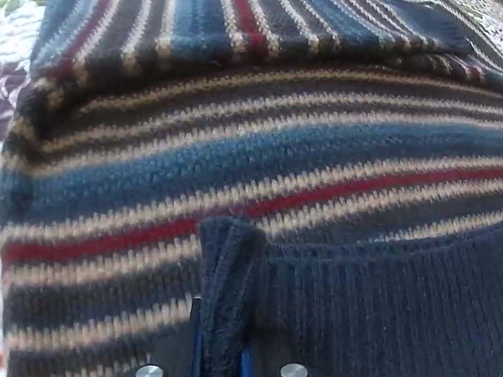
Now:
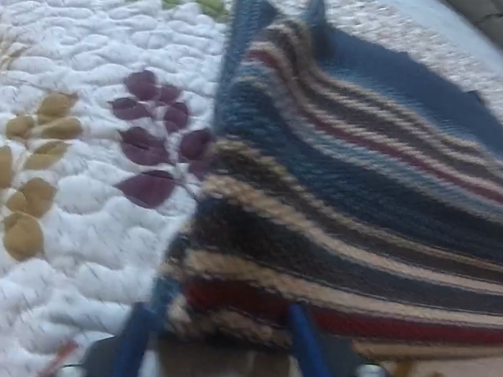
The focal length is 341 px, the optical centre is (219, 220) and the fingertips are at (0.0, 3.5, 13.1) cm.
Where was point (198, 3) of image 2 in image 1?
[34, 0]
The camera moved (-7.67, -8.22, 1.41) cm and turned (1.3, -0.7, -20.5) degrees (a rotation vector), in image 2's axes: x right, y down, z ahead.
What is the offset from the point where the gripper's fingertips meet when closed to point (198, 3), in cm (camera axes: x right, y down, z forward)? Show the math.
Same point in image 1: (34, 0)
Lens distortion: too large to triangulate
Depth by eye ≈ 24.7 cm
Right of the camera ≈ -1.8 cm
Down from the camera ≈ -18.5 cm
From the fingertips = (right, down, depth) - fingertips = (-1.8, -18.5, 24.7) - (0.0, 3.5, 13.1) = (-1.8, -22.0, 11.6) cm
Between the fingers? no
